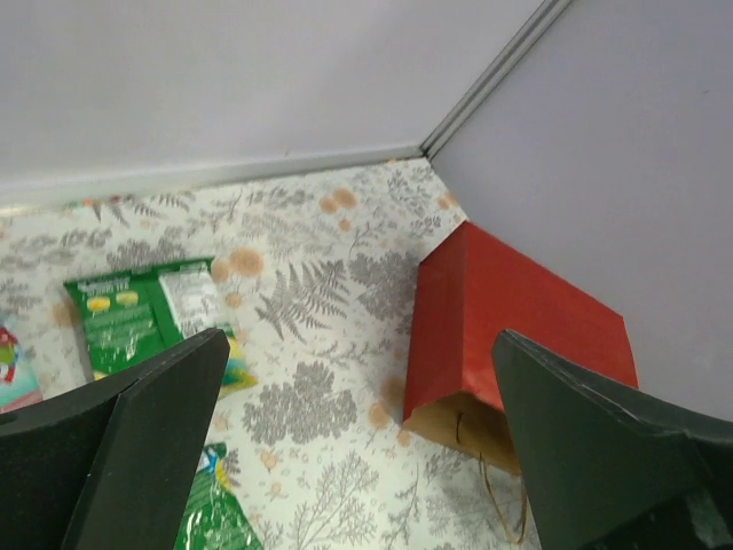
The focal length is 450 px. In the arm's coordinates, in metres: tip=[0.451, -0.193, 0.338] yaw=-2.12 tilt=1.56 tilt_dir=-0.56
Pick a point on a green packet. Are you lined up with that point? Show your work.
Green packet: pixel (143, 309)
Where the gripper would land if it went straight down: (165, 512)
Gap right in the image ≈ -0.068 m
Gap up in the image ≈ 0.158 m
Image right, in the arm's axes = (cos(yaw), sin(yaw)) = (cos(-2.12), sin(-2.12)) = (-0.522, -0.853)
Image up, in the arm's axes = (-sin(yaw), cos(yaw)) = (0.853, -0.522)
Move = gap right × image right + gap up × image up = -0.068 × (-0.522, -0.853) + 0.158 × (0.853, -0.522) = (0.170, -0.024) m
Goal = tip + move = (0.451, -0.193) + (0.170, -0.024) = (0.621, -0.217) m
Length of the move = √(0.170² + (-0.024)²) = 0.172 m
Lined up (within 0.02 m)? 0.172 ≥ 0.02, so no
